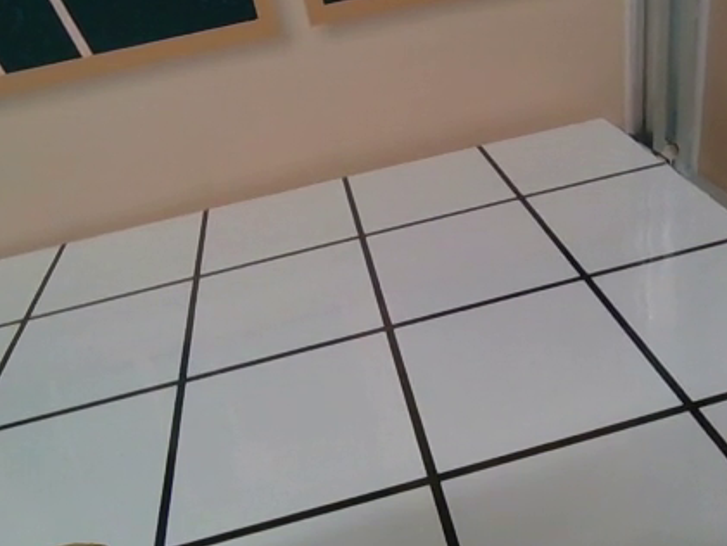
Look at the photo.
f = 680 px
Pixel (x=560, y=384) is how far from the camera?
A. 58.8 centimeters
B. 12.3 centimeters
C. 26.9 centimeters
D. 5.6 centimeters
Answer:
C
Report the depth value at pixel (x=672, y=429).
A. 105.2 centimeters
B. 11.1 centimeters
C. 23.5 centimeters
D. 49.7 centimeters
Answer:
C
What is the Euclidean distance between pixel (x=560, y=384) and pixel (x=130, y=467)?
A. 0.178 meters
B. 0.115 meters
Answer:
A
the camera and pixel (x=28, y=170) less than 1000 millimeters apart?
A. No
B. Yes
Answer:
B
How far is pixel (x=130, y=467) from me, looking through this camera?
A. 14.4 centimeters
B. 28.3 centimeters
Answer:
B
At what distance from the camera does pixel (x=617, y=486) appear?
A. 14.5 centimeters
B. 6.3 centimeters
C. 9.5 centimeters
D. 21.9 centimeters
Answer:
D
